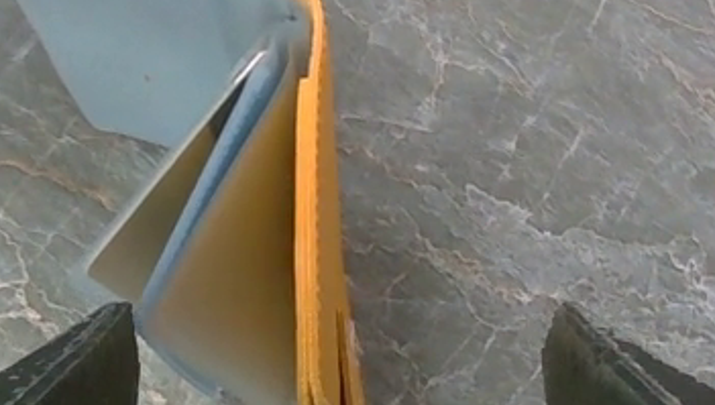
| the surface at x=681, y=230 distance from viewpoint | 253 mm |
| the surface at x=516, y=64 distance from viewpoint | 272 mm |
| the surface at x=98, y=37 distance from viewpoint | 201 mm |
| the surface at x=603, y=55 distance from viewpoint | 273 mm |
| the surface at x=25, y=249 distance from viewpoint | 248 mm |
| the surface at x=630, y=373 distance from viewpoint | 108 mm |
